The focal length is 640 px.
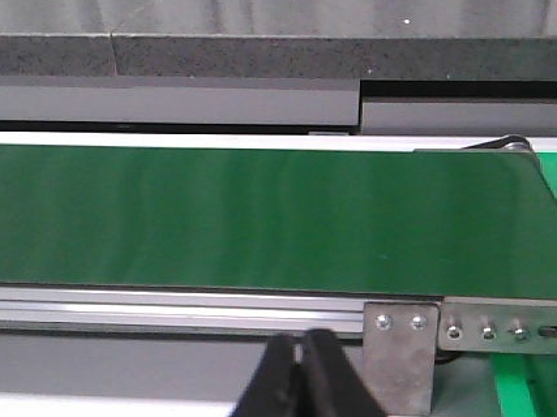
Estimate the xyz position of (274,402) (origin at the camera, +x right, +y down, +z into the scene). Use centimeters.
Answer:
(-0.1, 2.7, 8.8)

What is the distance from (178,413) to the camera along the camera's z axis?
0.326 meters

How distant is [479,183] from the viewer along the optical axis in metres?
0.373

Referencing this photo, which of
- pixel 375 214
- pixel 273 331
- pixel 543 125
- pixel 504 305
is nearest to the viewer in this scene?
pixel 504 305

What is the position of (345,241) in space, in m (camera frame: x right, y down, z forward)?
(0.034, 0.017, 0.328)

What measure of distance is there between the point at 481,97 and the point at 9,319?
0.440 m

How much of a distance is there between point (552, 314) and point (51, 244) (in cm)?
24.8

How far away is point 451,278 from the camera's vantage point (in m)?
0.295

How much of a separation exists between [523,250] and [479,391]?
76 millimetres

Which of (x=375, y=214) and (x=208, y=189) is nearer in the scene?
(x=375, y=214)

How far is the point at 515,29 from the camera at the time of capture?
555mm

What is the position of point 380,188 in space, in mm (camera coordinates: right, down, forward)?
(60, -12, 374)

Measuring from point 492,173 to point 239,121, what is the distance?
0.296 m

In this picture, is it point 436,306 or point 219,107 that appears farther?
point 219,107

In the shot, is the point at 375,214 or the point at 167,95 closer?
the point at 375,214

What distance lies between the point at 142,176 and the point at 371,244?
15.8cm

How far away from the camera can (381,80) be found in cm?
56.8

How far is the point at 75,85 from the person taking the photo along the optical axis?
2.028 ft

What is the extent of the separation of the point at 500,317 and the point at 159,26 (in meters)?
0.438

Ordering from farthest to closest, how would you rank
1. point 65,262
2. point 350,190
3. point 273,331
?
point 350,190, point 65,262, point 273,331

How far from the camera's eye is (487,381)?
33.0 centimetres

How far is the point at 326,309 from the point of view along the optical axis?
29.4 centimetres

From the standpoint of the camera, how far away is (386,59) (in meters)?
0.555
